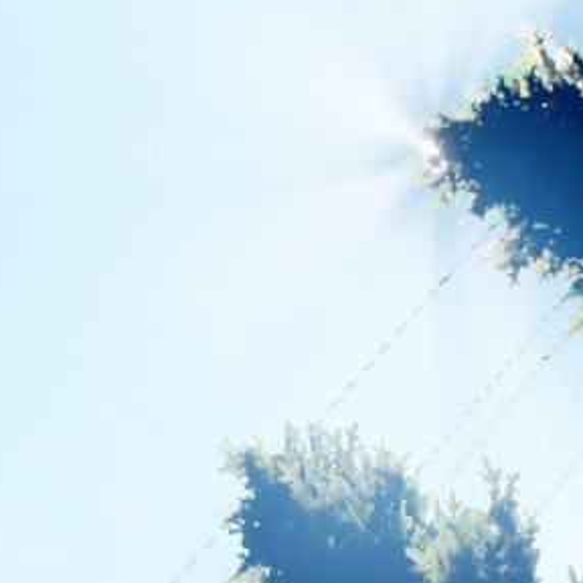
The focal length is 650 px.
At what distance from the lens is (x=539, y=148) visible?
7.91 meters

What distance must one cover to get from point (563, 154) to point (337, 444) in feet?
14.6

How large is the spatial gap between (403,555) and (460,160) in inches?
235

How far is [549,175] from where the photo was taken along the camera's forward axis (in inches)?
295

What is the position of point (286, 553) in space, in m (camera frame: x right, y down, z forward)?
(-0.02, 2.58, 6.16)

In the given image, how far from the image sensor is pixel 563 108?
312 inches

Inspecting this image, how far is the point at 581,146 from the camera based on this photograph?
22.5 feet

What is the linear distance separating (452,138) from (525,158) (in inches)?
72.4

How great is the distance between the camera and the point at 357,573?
548 cm

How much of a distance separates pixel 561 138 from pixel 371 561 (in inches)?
218

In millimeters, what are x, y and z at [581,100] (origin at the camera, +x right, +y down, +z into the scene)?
(3635, -2338, 7914)

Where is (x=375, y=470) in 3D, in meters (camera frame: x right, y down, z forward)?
(0.91, 1.86, 6.47)

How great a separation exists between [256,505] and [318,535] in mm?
1277

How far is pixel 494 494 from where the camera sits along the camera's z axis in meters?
5.82

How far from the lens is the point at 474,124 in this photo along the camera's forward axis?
887cm

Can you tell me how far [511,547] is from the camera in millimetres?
5558

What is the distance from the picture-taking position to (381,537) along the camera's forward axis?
5947mm

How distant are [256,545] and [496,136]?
6270mm
